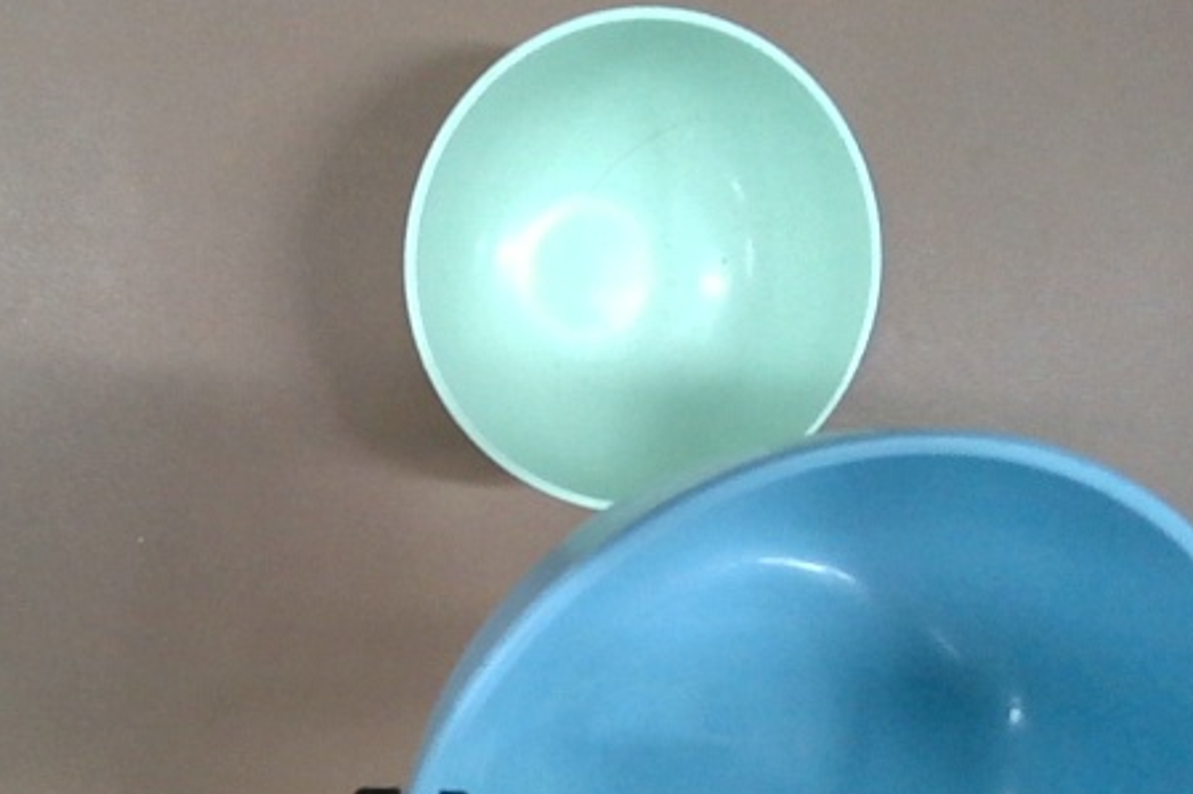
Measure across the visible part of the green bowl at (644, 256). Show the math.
True size ≈ 13.2 cm
Opposite edges: (413, 321), (864, 171)
Size in the image = √((864 - 413)² + (321 - 171)²) = 475 px
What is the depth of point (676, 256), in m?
0.327
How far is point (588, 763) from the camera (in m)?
0.192
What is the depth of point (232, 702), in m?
0.336
